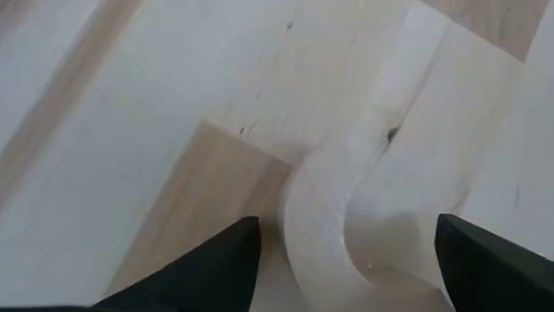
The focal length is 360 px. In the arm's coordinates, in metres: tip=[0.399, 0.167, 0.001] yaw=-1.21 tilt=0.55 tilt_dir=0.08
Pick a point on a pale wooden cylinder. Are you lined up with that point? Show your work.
Pale wooden cylinder: pixel (322, 260)
Spot straight below the gripper: (346, 230)
Gap right in the picture ~ -0.012 m
Gap up in the picture ~ -0.006 m
Picture right, in the arm's axes = (cos(yaw), sin(yaw)) = (cos(-1.21), sin(-1.21)) = (0.353, -0.936)
Picture up, in the arm's axes = (-sin(yaw), cos(yaw)) = (0.936, 0.353)
Move = gap right * picture right + gap up * picture up = -0.012 * (0.353, -0.936) + (-0.006) * (0.936, 0.353) = (-0.010, 0.009) m
New position = tip + move = (0.399, 0.167) + (-0.010, 0.009) = (0.389, 0.176) m
Length of the move = sqrt((-0.010)**2 + 0.009**2) = 0.013 m
Lined up (within 0.02 m)? 0.013 < 0.02, so yes
